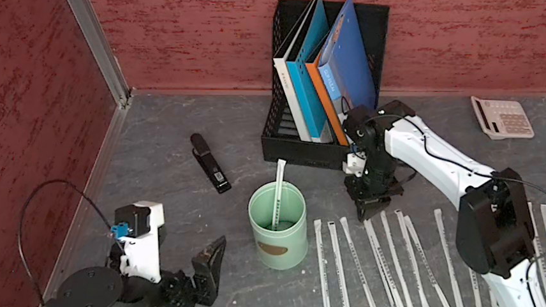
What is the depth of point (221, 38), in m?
1.13
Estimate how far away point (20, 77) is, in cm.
85.8
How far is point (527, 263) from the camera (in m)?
0.64
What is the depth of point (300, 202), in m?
0.85
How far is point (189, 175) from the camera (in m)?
1.07
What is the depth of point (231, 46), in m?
1.15
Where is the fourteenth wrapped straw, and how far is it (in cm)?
(339, 272), 91.8 cm
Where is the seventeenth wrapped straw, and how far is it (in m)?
(282, 164), 0.854 m
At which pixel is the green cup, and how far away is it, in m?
(280, 248), 0.855 m
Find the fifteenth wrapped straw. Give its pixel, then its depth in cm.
(319, 232), 97.5 cm
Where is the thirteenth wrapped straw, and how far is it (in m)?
(371, 297), 0.889 m
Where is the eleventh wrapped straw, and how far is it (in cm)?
(545, 212), 100.7 cm
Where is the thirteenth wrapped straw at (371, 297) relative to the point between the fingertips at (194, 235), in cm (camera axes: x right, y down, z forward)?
27.4, 17.0, 24.3
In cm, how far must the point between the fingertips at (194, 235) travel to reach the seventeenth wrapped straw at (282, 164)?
24.9
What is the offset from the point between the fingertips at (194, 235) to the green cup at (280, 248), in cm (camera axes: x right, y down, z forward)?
10.3, 6.8, 20.9
